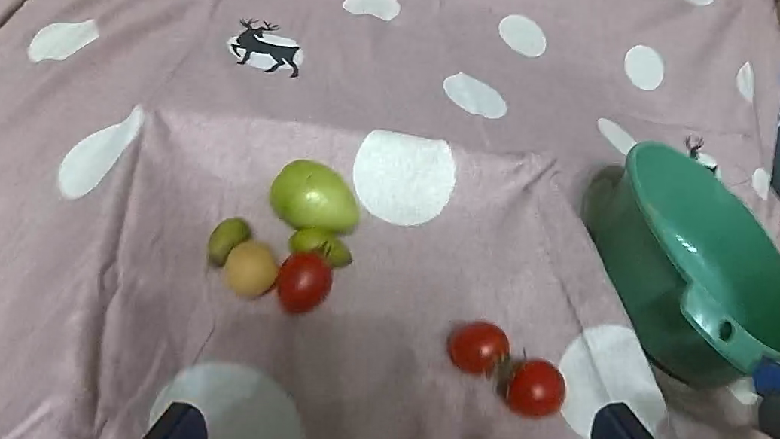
> What is the direct line distance between the big green fruit located at x=309, y=193 and the red tomato located at x=304, y=278? Report lengths in cm. Leave out the unit.
5.1
> Compared to 3.8 centimetres, is the red tomato located at x=304, y=278 wider? Reply YES or NO.
NO
> Would a 2.9 centimetres slot accommodate the big green fruit located at x=309, y=193 widthwise? Reply YES or NO.
NO
> Depth of the red tomato located at x=304, y=278 from the viewer? Report lengths in cm. Leave out the unit.
20.9
> At what distance from the camera does the big green fruit located at x=309, y=193 appear? Report lengths in cm. Leave out the unit.
23.3
